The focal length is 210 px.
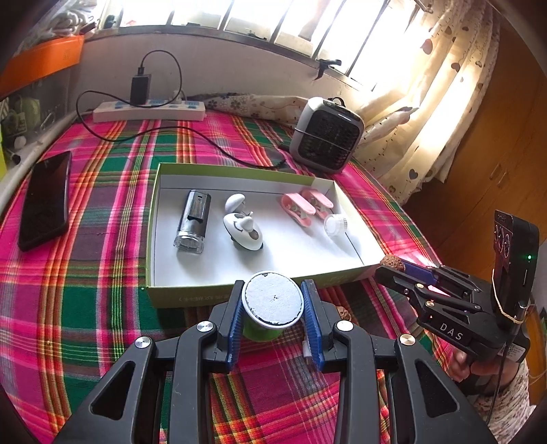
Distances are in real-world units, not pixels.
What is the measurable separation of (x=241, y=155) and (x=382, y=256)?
0.872 ft

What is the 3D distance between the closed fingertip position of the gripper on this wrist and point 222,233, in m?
0.10

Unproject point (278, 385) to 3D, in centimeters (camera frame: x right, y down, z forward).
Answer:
(0.4, 11.6, 12.9)

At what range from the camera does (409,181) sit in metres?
0.82

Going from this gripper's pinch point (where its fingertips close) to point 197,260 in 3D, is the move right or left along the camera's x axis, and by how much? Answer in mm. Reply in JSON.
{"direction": "left", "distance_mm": 67}

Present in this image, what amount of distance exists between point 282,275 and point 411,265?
154 millimetres

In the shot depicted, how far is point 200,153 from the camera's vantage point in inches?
11.46

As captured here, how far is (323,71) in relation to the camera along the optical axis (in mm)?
475

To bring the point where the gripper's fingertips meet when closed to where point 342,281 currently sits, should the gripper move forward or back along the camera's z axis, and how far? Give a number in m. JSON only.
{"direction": "forward", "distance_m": 0.079}

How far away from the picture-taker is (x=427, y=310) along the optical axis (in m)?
0.12

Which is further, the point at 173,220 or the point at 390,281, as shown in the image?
the point at 173,220

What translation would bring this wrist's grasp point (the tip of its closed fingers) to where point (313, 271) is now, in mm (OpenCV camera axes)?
(43, 6, 87)

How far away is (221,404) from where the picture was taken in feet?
0.35

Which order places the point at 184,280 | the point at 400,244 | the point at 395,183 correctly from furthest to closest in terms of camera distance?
the point at 395,183 → the point at 400,244 → the point at 184,280

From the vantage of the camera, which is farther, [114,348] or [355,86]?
[355,86]

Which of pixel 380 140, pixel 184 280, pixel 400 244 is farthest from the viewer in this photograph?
pixel 380 140

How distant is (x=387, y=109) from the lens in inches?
20.29

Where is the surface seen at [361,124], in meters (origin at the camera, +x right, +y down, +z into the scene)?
(0.162, -0.197, 0.324)

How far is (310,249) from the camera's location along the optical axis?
0.779 ft

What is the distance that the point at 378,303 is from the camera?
21.9 centimetres

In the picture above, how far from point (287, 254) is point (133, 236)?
0.16 meters

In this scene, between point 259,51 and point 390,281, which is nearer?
point 390,281

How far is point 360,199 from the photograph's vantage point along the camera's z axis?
1.256 ft

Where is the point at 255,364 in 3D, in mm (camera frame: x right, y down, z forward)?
(-14, 99, 136)

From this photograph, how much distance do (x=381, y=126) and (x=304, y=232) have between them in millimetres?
506

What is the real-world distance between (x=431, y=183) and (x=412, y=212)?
19.2 cm

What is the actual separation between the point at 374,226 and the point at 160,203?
32.2 centimetres
